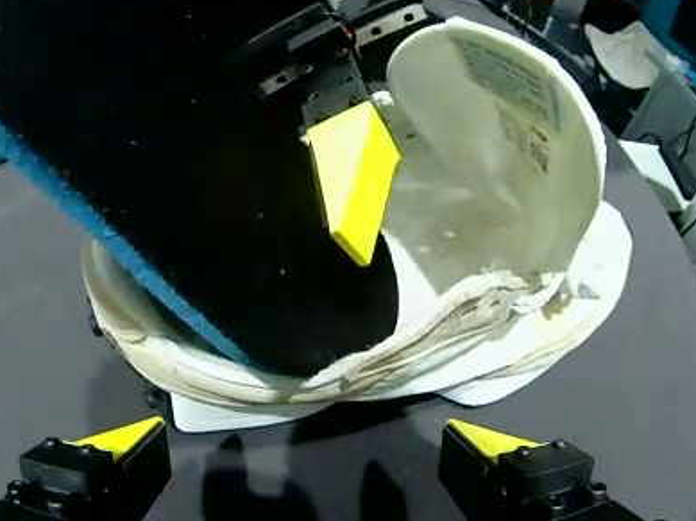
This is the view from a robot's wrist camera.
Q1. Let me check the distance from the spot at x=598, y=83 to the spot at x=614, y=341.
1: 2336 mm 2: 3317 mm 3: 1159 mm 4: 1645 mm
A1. 1

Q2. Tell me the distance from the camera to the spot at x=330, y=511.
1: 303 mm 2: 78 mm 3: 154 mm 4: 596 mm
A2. 3

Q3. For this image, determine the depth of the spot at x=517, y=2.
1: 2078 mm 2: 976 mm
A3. 1

